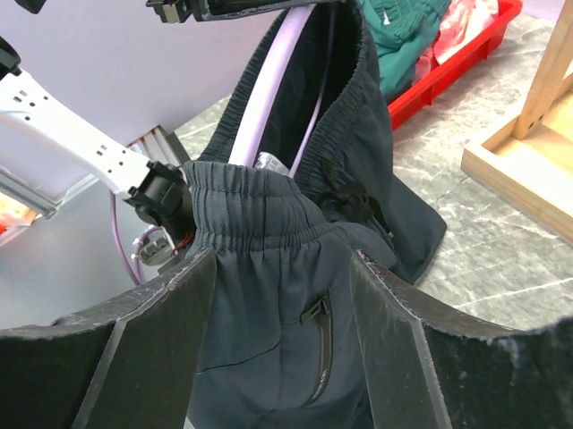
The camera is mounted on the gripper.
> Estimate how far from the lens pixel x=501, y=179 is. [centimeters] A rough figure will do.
In camera coordinates, pixel x=501, y=179 has a depth of 49 centimeters.
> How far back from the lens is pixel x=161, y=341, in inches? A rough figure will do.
In this image, the depth of pixel x=161, y=341 is roughly 4 inches.
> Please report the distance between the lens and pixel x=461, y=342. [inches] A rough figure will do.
Pixel x=461, y=342 sits 2 inches from the camera.
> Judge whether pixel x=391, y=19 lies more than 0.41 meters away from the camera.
Yes
